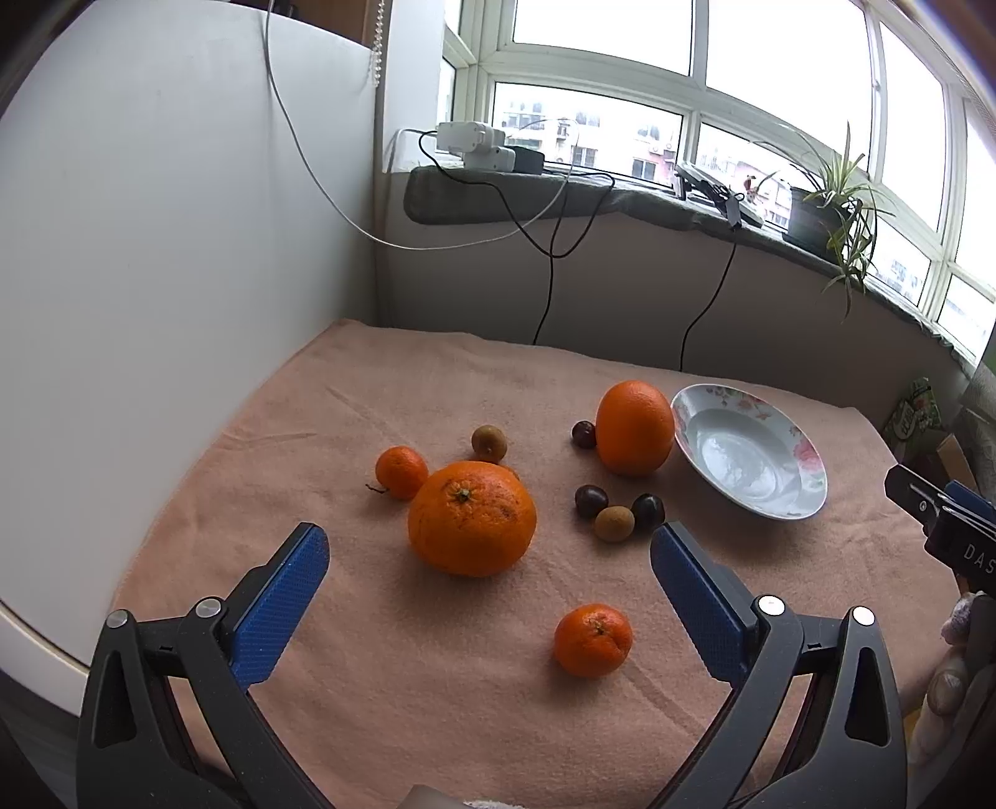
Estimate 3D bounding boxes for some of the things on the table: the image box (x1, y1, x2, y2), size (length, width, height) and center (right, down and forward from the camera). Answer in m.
orange fruit: [553, 603, 632, 678]; [0.037, 0.035, 0.031]; [0.048, 0.125, 0.166] m
large orange mandarin: [408, 461, 537, 577]; [0.070, 0.054, 0.051]; [-0.015, 0.073, 0.212] m

